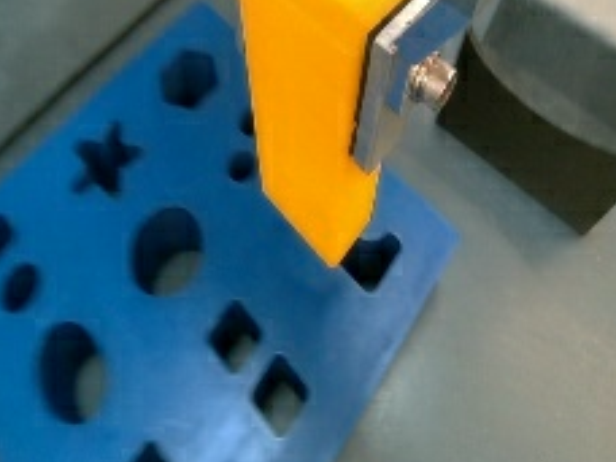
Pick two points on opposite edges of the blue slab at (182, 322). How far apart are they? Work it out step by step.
Actual span ≈ 22.8 cm
Opposite edges: (14, 171), (334, 458)
Span in pixels = √((334 − 14)² + (458 − 171)²) = 430 px
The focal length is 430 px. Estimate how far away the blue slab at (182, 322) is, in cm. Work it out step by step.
Distance from the camera = focal length × actual span ÷ span in pixels = 430 × 22.8 ÷ 430 = 22.8 cm
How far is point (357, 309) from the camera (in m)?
0.225
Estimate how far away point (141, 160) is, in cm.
26.6
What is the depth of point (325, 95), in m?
0.127
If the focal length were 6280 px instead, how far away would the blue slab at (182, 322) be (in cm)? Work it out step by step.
Distance from the camera = focal length × actual span ÷ span in pixels = 6280 × 22.8 ÷ 430 = 333.0 cm
